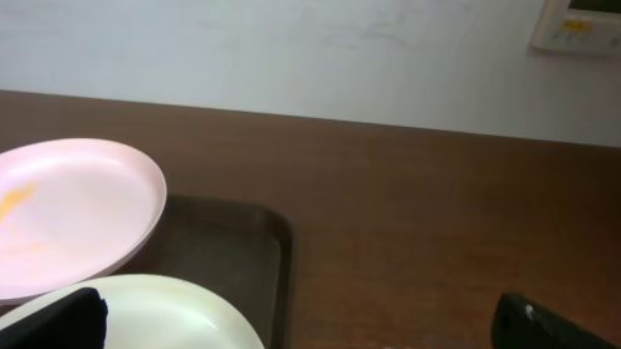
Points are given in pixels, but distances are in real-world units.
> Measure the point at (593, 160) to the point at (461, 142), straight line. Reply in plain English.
Around 19.9 cm.
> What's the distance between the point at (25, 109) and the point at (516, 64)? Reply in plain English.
The distance is about 69.8 cm.
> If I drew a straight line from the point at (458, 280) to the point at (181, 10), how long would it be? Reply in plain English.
Straight line: 47.4 cm.
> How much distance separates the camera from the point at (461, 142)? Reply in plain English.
Roughly 61.8 cm.
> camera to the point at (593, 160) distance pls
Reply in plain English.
Depth: 62.0 cm.
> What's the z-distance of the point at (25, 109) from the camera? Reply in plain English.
Somewhere near 54.1 cm.
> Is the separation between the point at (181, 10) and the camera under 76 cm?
Yes.
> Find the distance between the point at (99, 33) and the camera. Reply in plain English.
55.2 cm or so.
